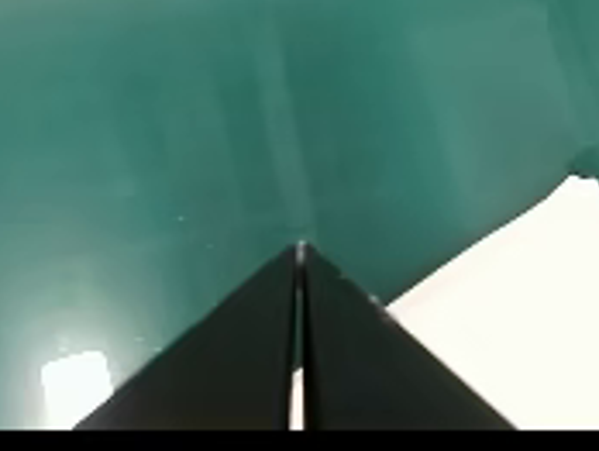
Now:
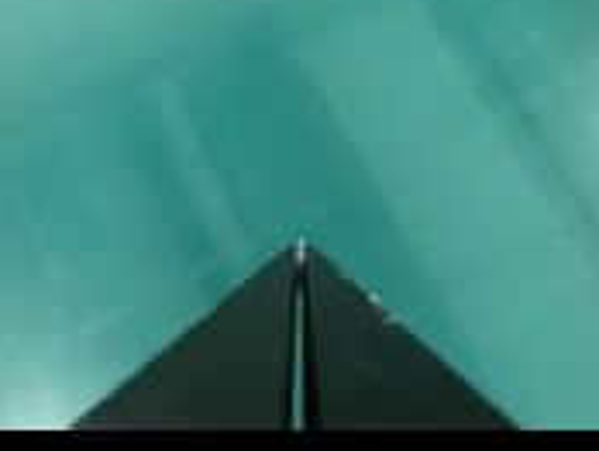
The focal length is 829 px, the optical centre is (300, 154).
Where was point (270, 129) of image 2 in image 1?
[506, 108]
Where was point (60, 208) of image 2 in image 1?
[294, 139]
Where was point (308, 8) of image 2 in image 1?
out of view
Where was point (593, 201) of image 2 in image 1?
out of view
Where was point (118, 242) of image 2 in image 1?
[344, 184]
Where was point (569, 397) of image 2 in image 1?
out of view
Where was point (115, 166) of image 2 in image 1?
[351, 111]
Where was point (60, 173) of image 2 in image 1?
[298, 106]
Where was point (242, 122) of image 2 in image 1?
[480, 95]
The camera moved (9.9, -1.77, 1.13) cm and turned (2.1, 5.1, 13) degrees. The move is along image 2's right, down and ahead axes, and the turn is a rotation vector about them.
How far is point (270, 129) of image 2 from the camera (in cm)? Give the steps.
In image 1: (506, 108)
Lens distortion: small
Corrected for the turn = (506, 108) rotated by (-2.1, -5.1, -13) degrees = (418, 103)
Disparity in x = 418 - 270 = 148 px
Pixels from centre = 418 - 300 = 118 px
Depth = (focal length * move right - pixels from centre * move ahead) / disparity = (829 * 9.9 - 118 * 1.13) / 148 = (8207.1 - 133.34) / 148 = 8073.76 / 148 = 54.6 cm
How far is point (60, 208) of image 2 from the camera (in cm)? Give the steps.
In image 1: (294, 139)
Lens distortion: small
Corrected for the turn = (294, 139) rotated by (-2.1, -5.1, -13) degrees = (221, 179)
Disparity in x = 221 - 60 = 161 px
Pixels from centre = 221 - 300 = -79 px
Depth = (focal length * move right - pixels from centre * move ahead) / disparity = (829 * 9.9 - (-79) * 1.13) / 161 = (8207.1 - (-89.27)) / 161 = 8296.37 / 161 = 51.5 cm
